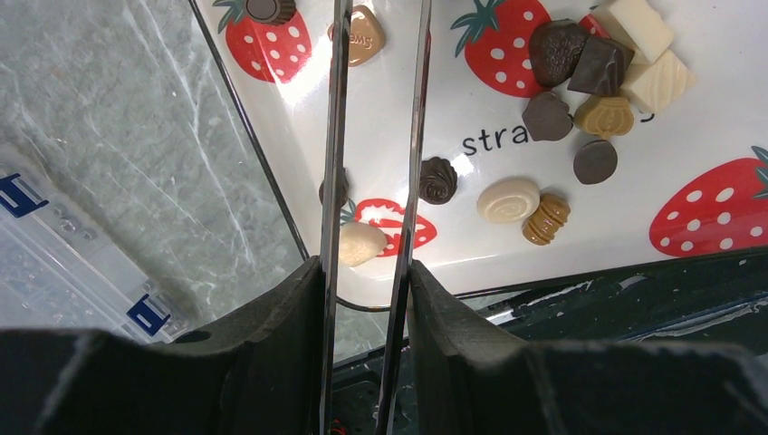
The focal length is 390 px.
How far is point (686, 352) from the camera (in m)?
0.033
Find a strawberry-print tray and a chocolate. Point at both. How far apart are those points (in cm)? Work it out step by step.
Strawberry-print tray: pixel (678, 206), depth: about 24.0 cm
Chocolate: pixel (438, 180), depth: about 23.6 cm
Gap in the image plane: about 15.1 cm
Depth gap = 24.0 - 23.6 = 0.4 cm
Distance = sqrt(gap in the image plane^2 + depth gap^2) = sqrt(15.1^2 + 0.4^2) = 15.1 cm
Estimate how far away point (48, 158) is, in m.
0.282
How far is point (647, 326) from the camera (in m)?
0.287
